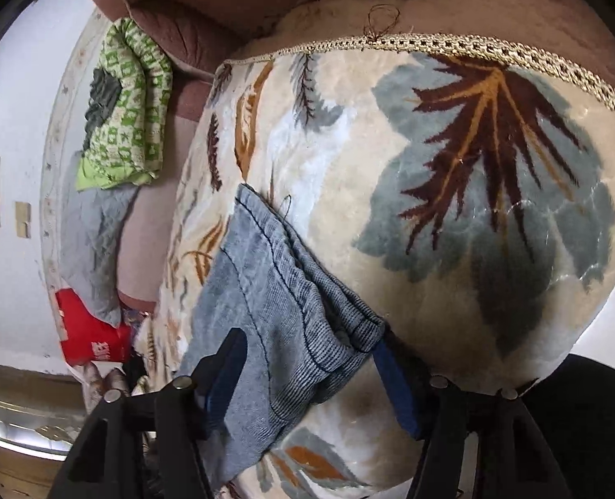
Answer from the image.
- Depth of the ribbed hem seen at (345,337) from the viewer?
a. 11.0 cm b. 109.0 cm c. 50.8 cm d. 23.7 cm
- a. 11.0 cm
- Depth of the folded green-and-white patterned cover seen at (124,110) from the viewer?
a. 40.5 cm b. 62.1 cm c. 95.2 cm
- a. 40.5 cm
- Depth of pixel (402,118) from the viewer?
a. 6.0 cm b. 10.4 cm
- b. 10.4 cm
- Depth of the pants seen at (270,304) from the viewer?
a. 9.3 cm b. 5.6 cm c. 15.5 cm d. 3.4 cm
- c. 15.5 cm
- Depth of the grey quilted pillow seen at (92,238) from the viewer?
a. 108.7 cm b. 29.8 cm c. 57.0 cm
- c. 57.0 cm
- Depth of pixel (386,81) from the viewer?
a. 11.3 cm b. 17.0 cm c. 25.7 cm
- a. 11.3 cm
